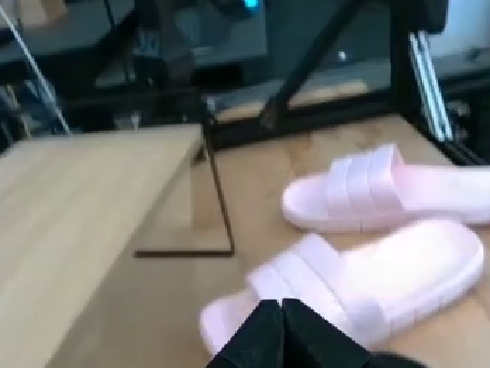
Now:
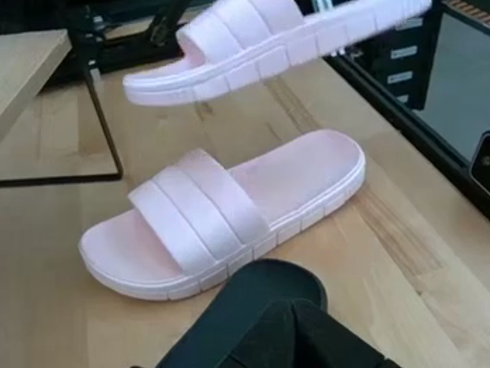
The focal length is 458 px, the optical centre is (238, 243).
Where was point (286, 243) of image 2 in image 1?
[402, 333]
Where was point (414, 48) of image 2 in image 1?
out of view
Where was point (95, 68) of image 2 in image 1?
[210, 148]
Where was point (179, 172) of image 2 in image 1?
[297, 258]
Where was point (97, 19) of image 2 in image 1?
[210, 102]
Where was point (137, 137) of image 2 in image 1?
[247, 215]
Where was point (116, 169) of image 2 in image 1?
[229, 246]
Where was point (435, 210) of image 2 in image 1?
out of view
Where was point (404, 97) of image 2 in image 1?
out of view
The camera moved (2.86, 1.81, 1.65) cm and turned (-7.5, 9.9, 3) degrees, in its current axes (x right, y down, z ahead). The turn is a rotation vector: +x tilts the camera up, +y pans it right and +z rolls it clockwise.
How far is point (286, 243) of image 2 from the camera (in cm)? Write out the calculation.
Match in image 1: (402, 333)
Lens distortion: small
Without the rotation = (402, 333) rotated by (7.5, -9.9, -3) degrees = (318, 263)
Parallax in x = 318 - 286 = 32 px
Pixels from centre = 318 - 238 = 80 px
Depth = (focal length * move right - pixels from centre * move ahead) / parallax = (458 * 2.86 - 80 * 1.65) / 32 = (1309.88 - 132) / 32 = 1177.88 / 32 = 36.8 cm
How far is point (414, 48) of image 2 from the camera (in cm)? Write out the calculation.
Match in image 1: out of view, so can't triangulate
Depth ~ 74.5 cm
